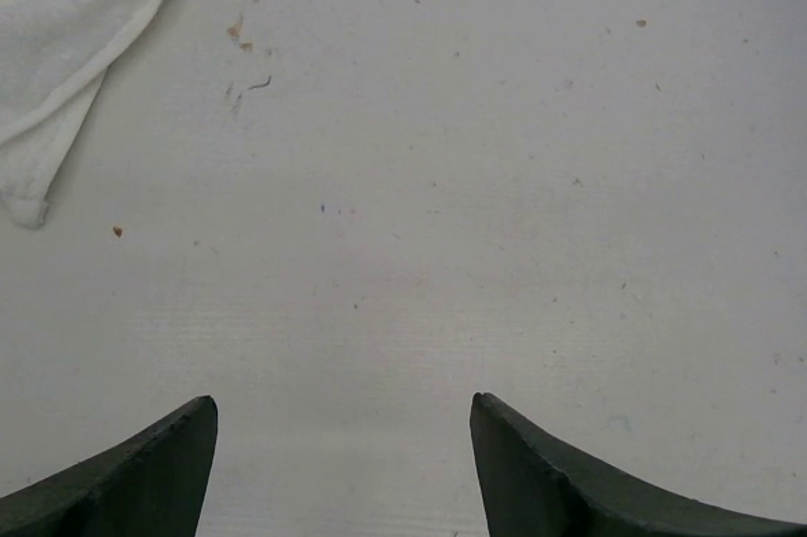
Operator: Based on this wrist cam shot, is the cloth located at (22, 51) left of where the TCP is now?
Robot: Yes.
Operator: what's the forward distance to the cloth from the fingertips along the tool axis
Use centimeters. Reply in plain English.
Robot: 22.7 cm along the approach axis.
